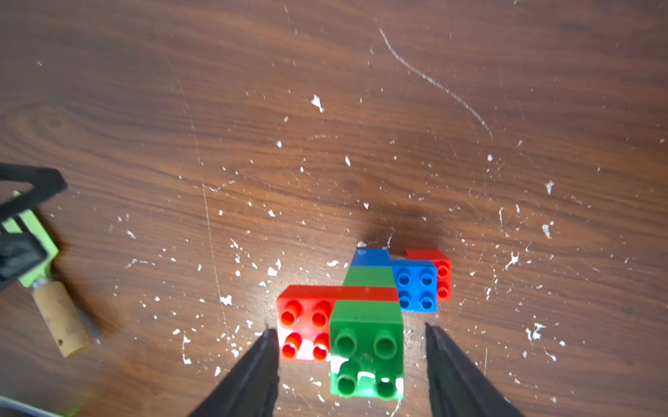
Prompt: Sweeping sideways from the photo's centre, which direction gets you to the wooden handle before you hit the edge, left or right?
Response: left

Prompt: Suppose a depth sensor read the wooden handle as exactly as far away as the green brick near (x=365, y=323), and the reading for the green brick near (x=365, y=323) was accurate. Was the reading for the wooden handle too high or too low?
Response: too low

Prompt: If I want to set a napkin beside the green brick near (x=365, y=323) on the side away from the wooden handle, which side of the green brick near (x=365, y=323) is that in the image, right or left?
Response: right

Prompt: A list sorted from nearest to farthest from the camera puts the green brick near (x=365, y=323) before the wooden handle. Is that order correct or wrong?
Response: correct

